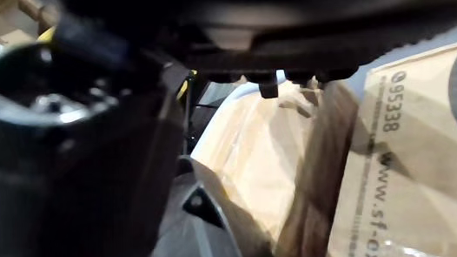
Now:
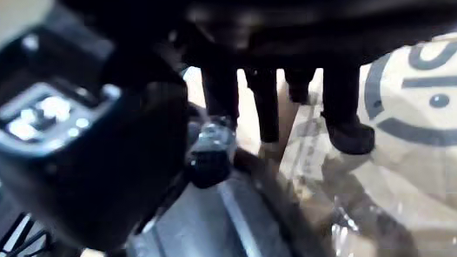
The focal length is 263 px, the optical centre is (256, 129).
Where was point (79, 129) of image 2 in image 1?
moved
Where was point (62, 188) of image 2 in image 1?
on the gripper
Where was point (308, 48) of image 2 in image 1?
on the gripper
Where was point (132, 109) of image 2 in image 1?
on the gripper
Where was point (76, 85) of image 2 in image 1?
on the gripper
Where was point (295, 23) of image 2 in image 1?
on the gripper
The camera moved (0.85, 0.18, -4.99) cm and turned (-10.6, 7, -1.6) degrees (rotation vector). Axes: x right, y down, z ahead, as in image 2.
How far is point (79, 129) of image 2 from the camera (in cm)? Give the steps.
Match in image 1: it moved, so can't triangulate
Depth ~ 4.4 cm
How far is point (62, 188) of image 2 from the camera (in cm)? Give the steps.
Match in image 1: it moves with the camera, so can't triangulate
Depth ~ 4.4 cm
